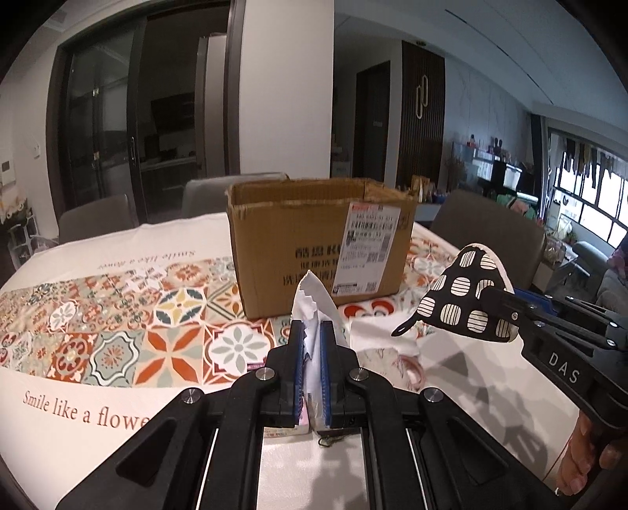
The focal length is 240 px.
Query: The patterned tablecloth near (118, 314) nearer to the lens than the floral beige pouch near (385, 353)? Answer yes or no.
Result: No.
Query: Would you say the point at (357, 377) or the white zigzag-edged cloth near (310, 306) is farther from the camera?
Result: The white zigzag-edged cloth near (310, 306).
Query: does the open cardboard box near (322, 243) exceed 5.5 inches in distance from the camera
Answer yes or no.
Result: Yes.
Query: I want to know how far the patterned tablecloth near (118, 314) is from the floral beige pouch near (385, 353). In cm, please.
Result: Around 38.6 centimetres.
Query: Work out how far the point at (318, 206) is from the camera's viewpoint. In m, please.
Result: Around 0.250 metres.
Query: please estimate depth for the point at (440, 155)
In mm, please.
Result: Around 2460 millimetres.
